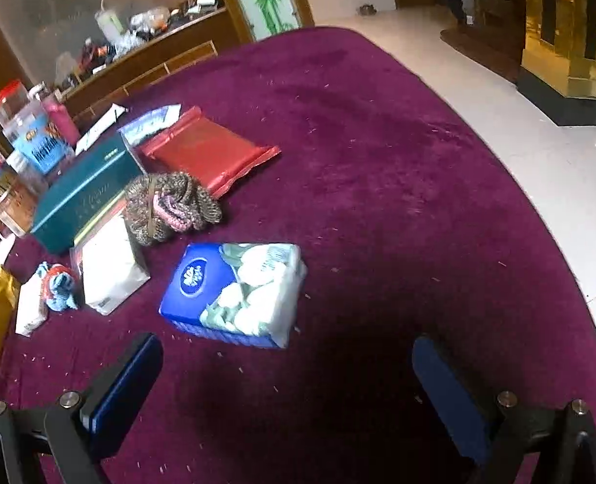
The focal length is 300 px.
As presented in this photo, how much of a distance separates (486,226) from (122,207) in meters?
0.29

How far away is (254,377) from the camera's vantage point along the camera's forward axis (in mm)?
145

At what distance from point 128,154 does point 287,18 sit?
3.814 feet

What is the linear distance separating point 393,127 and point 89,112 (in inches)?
53.50

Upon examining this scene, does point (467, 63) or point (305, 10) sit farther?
point (467, 63)

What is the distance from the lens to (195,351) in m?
0.16

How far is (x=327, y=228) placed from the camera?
19.5 centimetres

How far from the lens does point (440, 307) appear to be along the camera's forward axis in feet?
0.47

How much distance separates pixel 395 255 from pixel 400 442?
10.3 centimetres

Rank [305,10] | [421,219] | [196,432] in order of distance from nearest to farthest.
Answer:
1. [196,432]
2. [421,219]
3. [305,10]

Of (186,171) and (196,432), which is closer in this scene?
(196,432)

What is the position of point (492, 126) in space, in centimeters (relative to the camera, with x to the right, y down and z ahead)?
(104.5, -62.3, 128.2)

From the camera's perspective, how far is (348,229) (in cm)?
19.0

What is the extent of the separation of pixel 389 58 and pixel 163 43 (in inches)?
38.49

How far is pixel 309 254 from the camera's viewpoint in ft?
0.61

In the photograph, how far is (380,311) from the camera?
0.495 ft

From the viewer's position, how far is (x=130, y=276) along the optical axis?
0.636 feet

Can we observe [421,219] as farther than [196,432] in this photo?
Yes

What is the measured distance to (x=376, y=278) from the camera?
0.16 m

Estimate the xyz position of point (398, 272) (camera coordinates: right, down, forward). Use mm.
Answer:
(56, 17, 161)

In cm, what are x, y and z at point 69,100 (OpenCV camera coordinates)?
(-101.1, -64.1, 94.0)

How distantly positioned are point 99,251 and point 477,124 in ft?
5.61

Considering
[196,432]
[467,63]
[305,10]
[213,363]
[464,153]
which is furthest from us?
[467,63]
